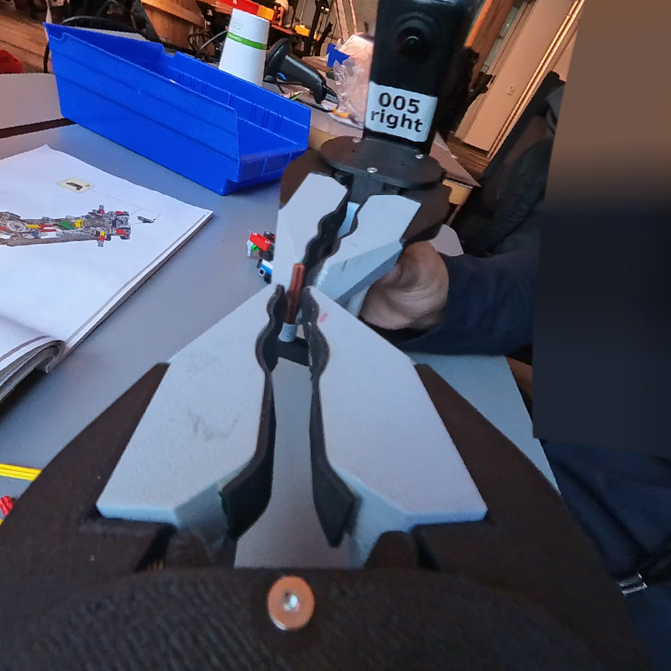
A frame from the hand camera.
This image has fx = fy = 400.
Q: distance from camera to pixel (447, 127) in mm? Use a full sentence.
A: The estimated depth of pixel (447, 127) from the camera is 2434 millimeters.
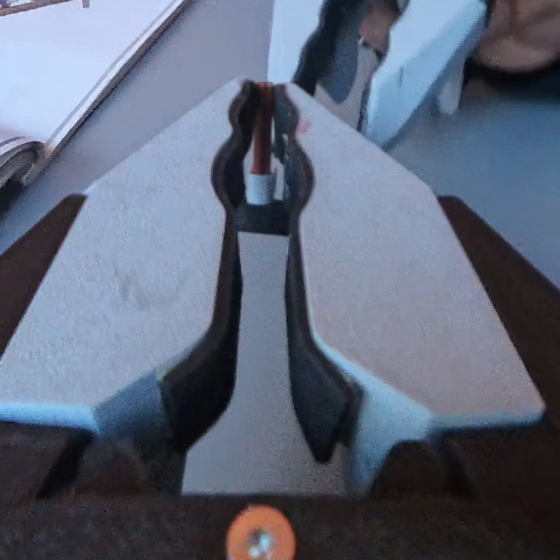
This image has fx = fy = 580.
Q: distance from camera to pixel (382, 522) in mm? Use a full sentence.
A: The estimated depth of pixel (382, 522) from the camera is 58 millimeters.
